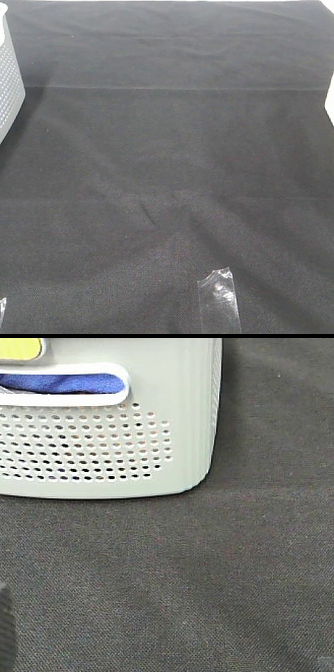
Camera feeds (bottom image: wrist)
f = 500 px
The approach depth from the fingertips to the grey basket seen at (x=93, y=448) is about 12.1 inches.
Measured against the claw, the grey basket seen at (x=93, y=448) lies left.
